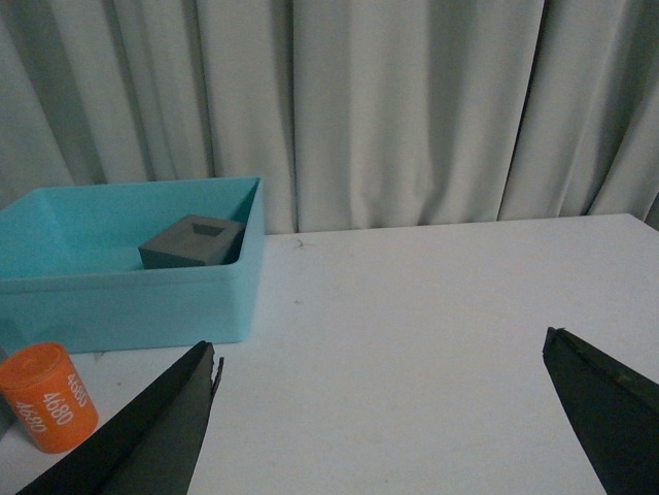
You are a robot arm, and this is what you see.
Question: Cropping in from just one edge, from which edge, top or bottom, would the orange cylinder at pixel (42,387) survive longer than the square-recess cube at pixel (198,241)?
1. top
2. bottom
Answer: 1

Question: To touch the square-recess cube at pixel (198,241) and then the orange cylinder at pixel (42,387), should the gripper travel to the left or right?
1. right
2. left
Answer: 2

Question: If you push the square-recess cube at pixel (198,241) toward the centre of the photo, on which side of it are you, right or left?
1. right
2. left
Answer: 2

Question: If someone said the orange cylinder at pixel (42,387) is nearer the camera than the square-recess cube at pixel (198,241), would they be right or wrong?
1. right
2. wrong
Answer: 1

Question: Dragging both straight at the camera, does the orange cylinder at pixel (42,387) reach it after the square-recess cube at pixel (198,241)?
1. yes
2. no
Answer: 2

